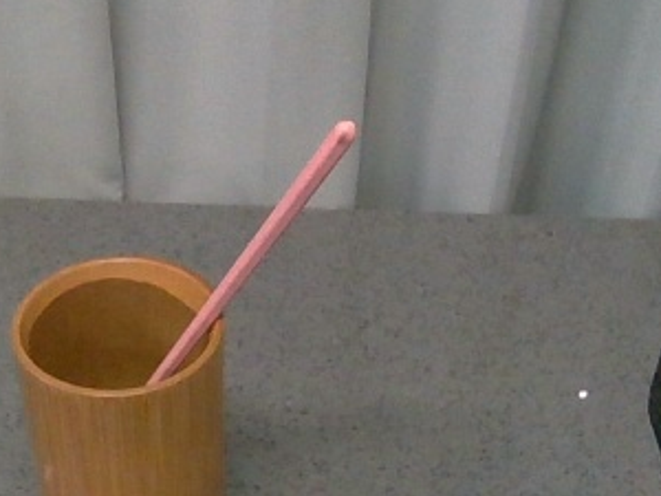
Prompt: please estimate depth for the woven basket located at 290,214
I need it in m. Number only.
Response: Can't see any woven basket.

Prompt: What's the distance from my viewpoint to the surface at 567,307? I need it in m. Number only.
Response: 0.574

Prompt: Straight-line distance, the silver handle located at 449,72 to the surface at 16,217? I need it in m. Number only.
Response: No silver handle visible.

